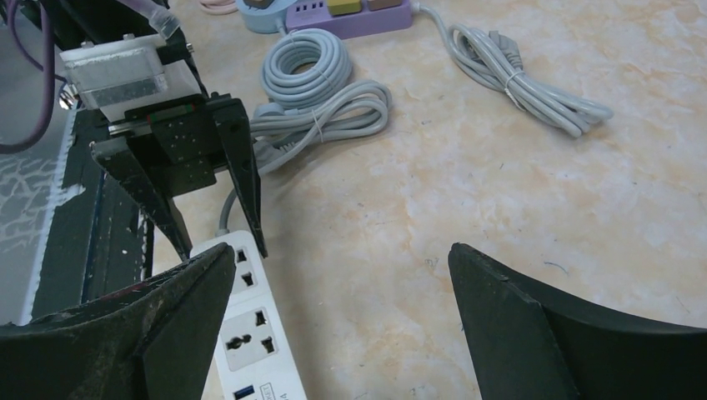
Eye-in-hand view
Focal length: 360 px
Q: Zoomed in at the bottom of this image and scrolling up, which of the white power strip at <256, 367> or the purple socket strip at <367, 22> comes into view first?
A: The white power strip.
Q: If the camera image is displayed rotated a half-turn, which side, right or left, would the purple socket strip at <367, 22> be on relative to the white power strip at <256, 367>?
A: Left.
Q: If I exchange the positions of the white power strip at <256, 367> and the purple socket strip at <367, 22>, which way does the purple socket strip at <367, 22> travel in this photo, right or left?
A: Left.
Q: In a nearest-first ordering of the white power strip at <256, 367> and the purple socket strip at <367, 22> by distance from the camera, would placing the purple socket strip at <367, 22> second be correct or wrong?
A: Correct.
